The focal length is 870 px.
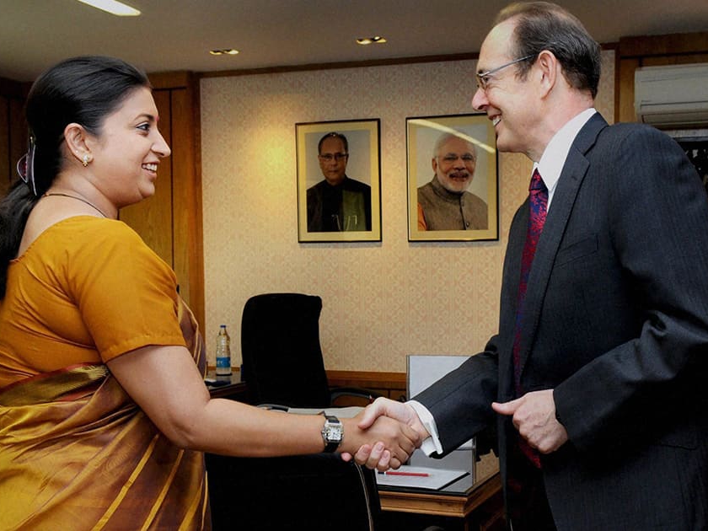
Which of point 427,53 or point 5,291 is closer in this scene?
point 5,291

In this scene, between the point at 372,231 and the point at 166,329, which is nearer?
the point at 166,329

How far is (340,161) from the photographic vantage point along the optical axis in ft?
20.3

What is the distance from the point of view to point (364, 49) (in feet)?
19.1

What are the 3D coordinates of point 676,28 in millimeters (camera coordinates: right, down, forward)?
(1993, -1467, 5397)

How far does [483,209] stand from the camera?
589 cm

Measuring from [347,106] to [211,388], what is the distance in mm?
2235

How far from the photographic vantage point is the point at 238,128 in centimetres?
647

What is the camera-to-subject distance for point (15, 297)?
1613mm

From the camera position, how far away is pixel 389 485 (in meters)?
2.91

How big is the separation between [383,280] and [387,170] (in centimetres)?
77

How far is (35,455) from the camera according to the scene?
1.56 meters

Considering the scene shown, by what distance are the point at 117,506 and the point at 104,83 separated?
0.81 metres

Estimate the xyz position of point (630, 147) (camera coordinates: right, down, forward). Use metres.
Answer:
(0.51, -0.22, 1.60)

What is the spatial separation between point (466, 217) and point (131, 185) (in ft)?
14.2

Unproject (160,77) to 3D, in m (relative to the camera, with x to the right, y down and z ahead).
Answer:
(-1.46, -1.42, 6.52)

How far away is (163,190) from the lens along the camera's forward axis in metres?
6.55

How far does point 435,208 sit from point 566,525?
4.45 metres

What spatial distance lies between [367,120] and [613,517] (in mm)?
4787

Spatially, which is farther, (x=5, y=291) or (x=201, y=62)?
(x=201, y=62)

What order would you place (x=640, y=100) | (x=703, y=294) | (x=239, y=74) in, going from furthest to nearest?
(x=239, y=74), (x=640, y=100), (x=703, y=294)

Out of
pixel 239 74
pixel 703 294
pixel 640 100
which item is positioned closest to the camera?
pixel 703 294

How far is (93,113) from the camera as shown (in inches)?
66.9
